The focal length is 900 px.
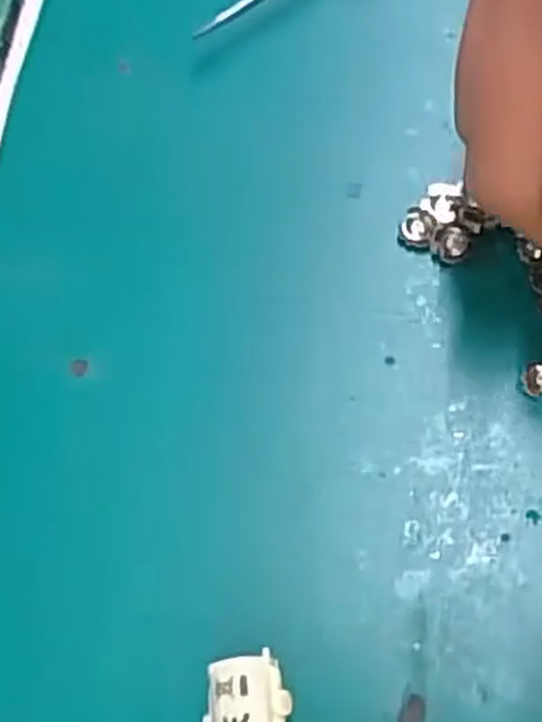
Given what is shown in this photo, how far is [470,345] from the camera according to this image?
0.227 metres

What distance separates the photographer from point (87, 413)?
23.0 centimetres

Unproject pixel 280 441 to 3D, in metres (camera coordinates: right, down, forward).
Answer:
(0.003, 0.020, 0.220)

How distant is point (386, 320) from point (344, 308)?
11 millimetres

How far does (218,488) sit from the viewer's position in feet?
0.705

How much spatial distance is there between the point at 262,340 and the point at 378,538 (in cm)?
6.0

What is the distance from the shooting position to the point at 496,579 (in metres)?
0.198

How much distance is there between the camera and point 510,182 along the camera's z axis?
19.3 cm

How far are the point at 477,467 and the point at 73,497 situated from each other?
9.5 centimetres

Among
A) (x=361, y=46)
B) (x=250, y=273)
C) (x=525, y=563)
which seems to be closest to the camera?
(x=525, y=563)

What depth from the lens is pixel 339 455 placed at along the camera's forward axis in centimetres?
21.6

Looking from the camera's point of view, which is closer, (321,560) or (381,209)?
(321,560)

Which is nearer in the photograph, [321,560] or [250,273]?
[321,560]

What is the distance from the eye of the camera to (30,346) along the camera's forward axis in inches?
9.48

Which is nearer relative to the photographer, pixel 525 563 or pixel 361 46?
pixel 525 563

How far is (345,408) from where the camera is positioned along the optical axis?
222 mm

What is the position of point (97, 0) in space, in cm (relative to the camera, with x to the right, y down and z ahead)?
(-5.0, -10.8, 30.0)

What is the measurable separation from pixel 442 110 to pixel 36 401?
0.136 meters

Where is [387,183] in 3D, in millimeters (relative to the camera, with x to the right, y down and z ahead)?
(33, -48, 254)

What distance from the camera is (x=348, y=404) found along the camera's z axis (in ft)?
0.731

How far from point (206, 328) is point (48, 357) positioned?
1.55 inches

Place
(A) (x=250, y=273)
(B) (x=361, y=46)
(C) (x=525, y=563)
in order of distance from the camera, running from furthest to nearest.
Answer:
(B) (x=361, y=46) > (A) (x=250, y=273) > (C) (x=525, y=563)

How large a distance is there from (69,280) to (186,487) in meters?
0.068
